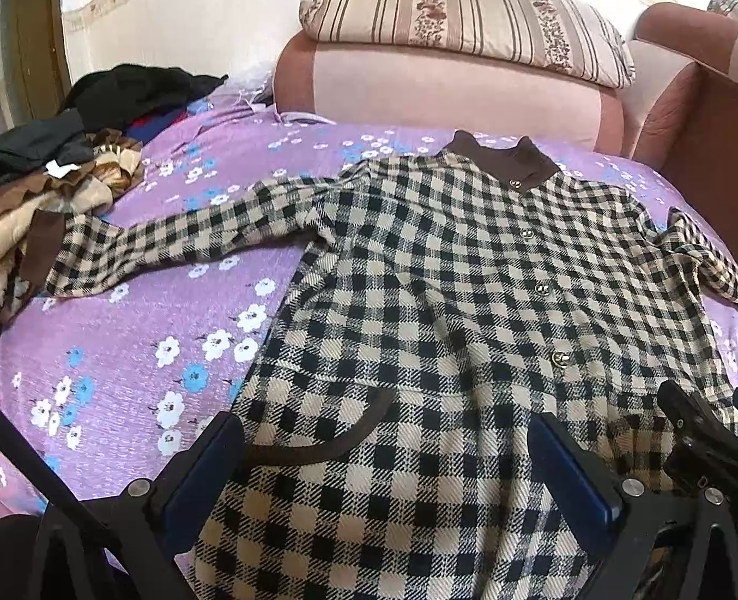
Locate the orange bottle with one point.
Orange bottle not visible.
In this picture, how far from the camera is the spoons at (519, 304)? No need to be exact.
Not in view.
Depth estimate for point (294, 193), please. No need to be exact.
0.31 meters.
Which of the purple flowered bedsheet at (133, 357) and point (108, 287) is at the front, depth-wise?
The purple flowered bedsheet at (133, 357).
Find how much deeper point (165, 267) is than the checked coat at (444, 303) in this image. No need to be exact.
0.06 meters.
